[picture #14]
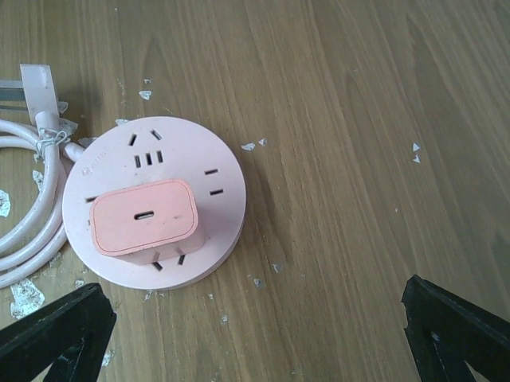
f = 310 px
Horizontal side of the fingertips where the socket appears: left
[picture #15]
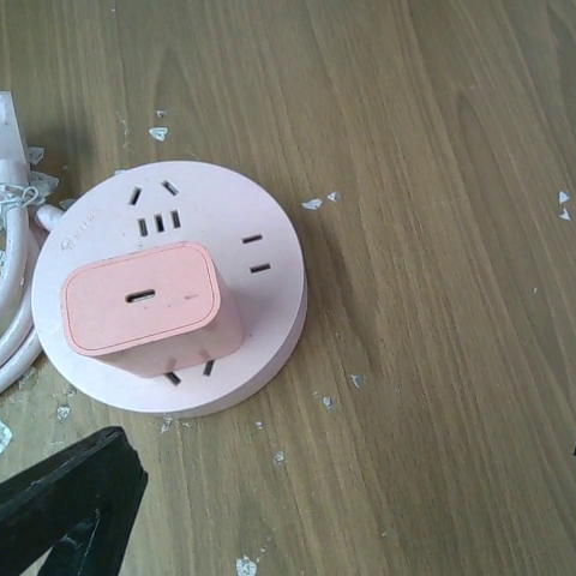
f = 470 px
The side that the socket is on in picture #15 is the left.
